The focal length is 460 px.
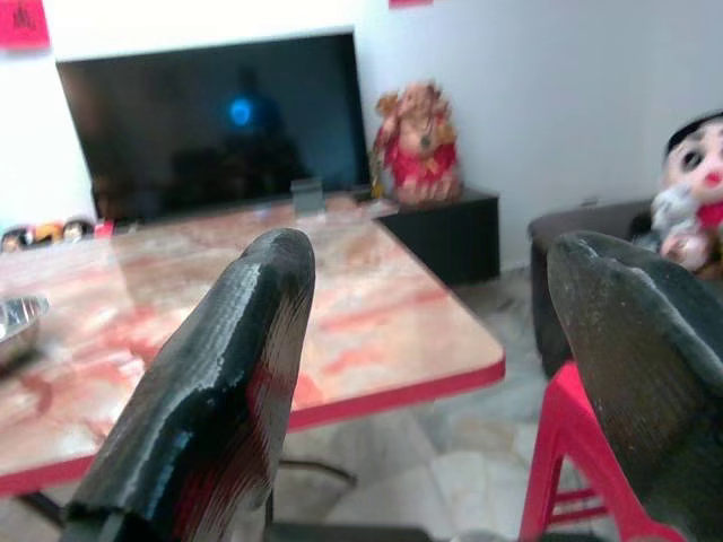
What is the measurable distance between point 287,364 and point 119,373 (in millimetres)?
369

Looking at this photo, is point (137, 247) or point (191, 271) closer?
point (191, 271)

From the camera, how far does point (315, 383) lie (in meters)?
0.33

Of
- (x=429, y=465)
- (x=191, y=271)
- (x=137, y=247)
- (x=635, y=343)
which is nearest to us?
(x=635, y=343)

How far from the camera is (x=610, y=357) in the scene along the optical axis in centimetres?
7.5

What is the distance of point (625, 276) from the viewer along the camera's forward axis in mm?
70

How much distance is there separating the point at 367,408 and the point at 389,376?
0.03 m

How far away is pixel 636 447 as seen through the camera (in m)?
0.07

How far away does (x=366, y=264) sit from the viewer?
1.860 feet

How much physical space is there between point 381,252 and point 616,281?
0.53 m

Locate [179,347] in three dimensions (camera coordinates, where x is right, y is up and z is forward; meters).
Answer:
(-0.024, -0.011, 0.061)

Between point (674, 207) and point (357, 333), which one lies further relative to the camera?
point (674, 207)

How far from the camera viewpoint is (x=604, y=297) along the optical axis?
0.07m

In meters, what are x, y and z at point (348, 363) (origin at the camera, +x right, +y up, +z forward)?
(-0.006, -0.078, 0.352)

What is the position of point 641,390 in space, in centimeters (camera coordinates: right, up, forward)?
(4.3, -1.9, 6.7)

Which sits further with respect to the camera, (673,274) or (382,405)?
(382,405)

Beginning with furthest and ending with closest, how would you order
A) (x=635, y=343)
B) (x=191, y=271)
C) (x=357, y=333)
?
(x=191, y=271) → (x=357, y=333) → (x=635, y=343)

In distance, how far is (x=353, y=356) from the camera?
1.181ft

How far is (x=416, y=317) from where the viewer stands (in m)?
0.41

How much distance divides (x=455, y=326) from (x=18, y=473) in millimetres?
320

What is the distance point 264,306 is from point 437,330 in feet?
1.08

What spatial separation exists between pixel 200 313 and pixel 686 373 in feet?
0.22

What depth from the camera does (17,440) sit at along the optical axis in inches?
12.33
